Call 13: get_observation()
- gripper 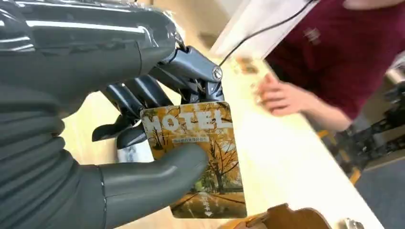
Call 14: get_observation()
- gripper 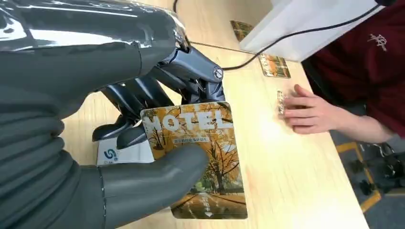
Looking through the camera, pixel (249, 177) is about 34 cm away.
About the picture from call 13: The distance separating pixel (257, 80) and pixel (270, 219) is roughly 45 cm.
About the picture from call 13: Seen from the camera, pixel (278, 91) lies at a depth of 49 cm.
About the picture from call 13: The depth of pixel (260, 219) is 20 cm.
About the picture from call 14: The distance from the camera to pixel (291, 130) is 45 cm.
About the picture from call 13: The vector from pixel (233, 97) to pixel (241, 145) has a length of 13 cm.
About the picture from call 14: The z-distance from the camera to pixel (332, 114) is 45 cm.
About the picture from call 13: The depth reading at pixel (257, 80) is 59 cm.
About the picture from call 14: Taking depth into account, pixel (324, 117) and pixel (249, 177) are 23 cm apart.
